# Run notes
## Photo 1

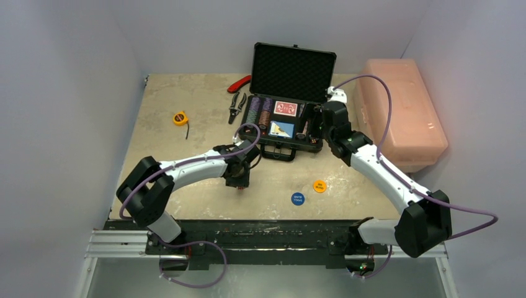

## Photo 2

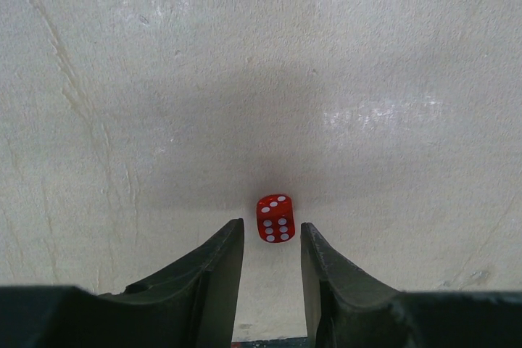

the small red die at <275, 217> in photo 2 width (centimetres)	1.8
